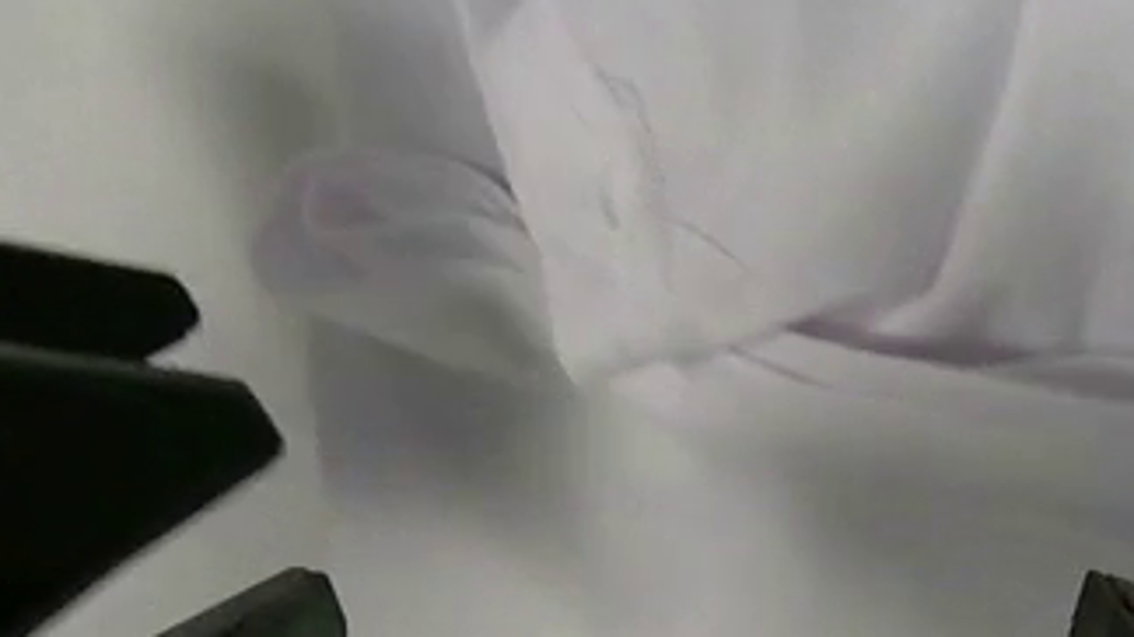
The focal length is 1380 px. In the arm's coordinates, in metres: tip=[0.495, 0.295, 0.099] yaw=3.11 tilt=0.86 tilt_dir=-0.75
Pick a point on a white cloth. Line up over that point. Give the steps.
White cloth: pixel (939, 33)
Spot straight below the gripper: (1062, 422)
Error right in the picture ~ -0.024 m
Error up in the picture ~ 0.054 m
Picture right, in the arm's axes = (cos(yaw), sin(yaw)) = (cos(3.11), sin(3.11)) = (-1.000, 0.032)
Picture up, in the arm's axes = (-sin(yaw), cos(yaw)) = (-0.032, -1.000)
Move = error right * picture right + error up * picture up = -0.024 * (-1.000, 0.032) + 0.054 * (-0.032, -1.000) = (0.022, -0.055) m
Target = tip + move = (0.495, 0.295) + (0.022, -0.055) = (0.517, 0.240) m
Distance to move = sqrt(0.022**2 + (-0.055)**2) = 0.059 m
Lined up before moving (within 0.02 m)? 0.059 >= 0.02, so no
